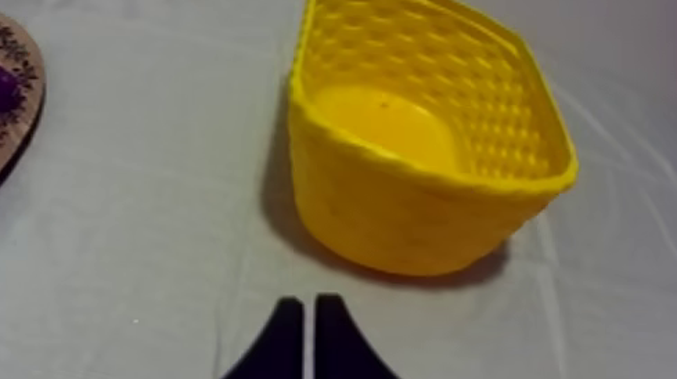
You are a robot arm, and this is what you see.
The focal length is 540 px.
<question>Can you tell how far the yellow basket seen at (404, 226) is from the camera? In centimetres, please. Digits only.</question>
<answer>30.0</answer>
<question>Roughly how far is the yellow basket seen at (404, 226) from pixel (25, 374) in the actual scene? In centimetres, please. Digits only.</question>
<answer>22.1</answer>
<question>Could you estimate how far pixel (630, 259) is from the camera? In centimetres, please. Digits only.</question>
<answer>43.1</answer>
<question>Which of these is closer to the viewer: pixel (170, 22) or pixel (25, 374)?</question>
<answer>pixel (25, 374)</answer>
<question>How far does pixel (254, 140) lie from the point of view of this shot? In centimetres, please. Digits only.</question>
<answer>39.5</answer>
